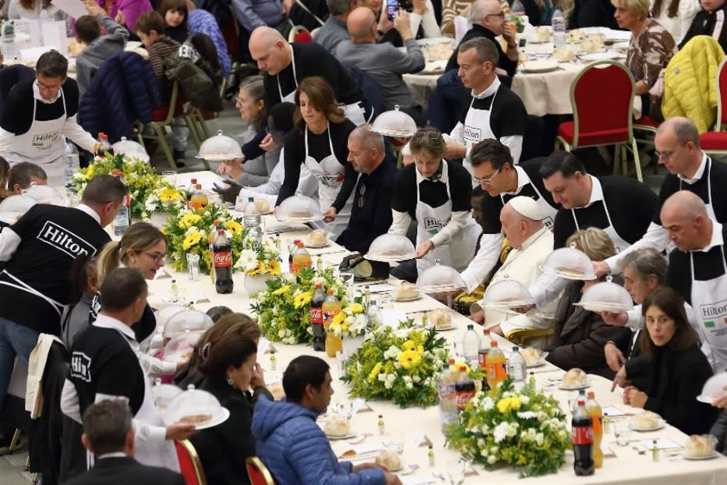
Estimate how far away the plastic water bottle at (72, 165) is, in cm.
2043.7
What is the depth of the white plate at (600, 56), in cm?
2425.0
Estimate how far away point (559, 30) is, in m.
25.03
